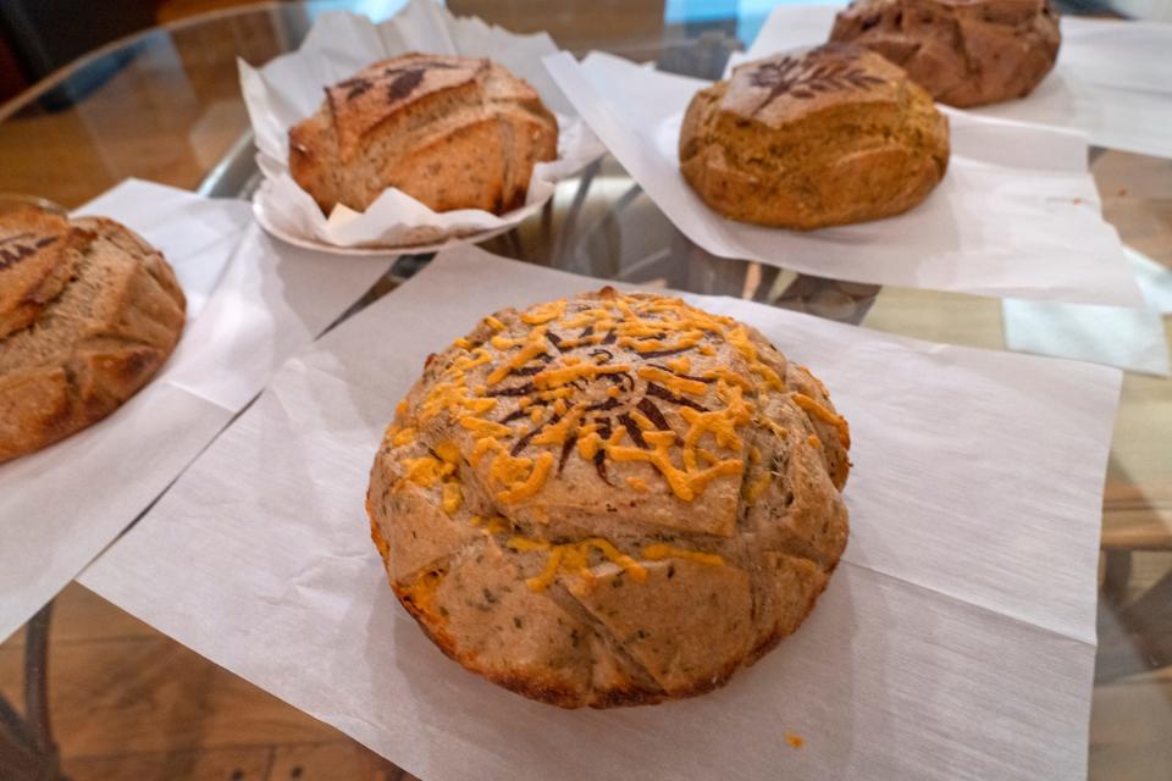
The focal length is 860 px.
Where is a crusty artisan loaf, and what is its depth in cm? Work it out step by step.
Position in the image: (609, 500)
Opposite edges: (371, 515), (844, 482)
Size in pixels = √((844 - 371)² + (515 - 482)²) = 474 px
True size ≈ 19.0 cm
Distance from the camera = focal length × true size / size in pixels = 860 × 19.0 / 474 = 34.5 cm
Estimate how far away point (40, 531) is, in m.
0.426
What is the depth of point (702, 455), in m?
0.340
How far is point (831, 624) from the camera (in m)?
0.365
